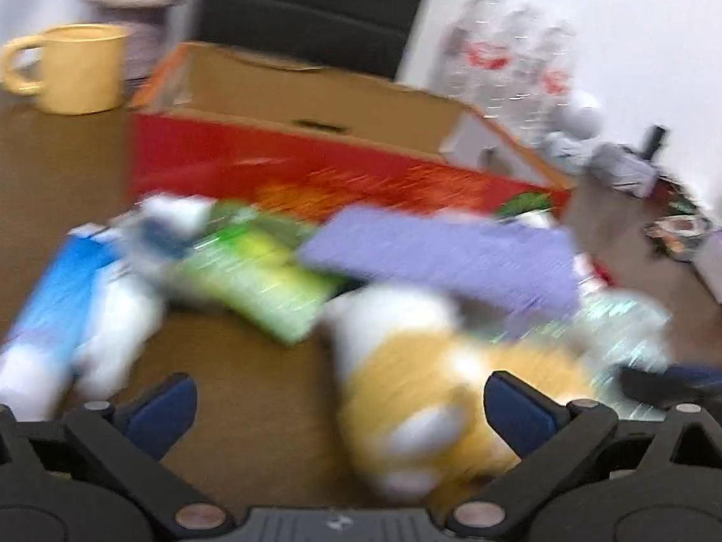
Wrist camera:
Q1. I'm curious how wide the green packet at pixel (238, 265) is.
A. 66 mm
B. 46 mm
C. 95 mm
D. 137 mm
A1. A. 66 mm

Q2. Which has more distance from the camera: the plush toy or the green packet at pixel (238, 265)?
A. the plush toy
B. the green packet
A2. B. the green packet

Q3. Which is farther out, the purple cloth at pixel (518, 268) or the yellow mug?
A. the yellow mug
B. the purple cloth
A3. A. the yellow mug

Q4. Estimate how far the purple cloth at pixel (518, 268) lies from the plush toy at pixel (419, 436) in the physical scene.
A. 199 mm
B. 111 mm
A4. B. 111 mm

